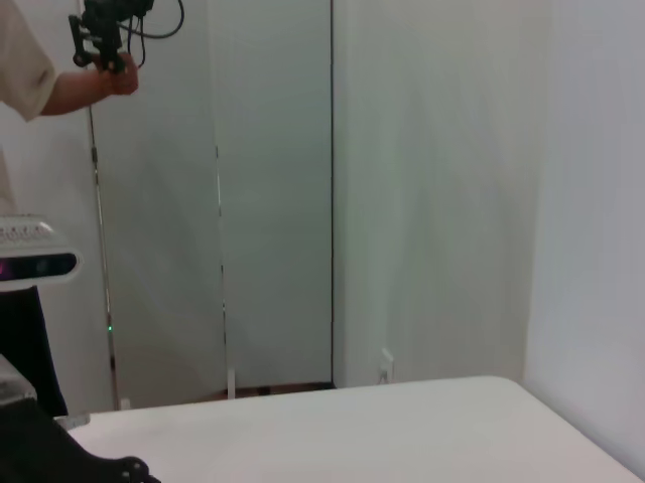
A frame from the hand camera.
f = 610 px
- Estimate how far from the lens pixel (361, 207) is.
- 1.44m.
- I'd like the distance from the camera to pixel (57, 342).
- 1.53m.
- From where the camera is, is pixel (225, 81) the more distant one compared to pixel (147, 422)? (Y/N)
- Y.
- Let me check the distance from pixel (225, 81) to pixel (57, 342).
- 0.79m.
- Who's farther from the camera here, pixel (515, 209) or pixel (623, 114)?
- Pixel (515, 209).
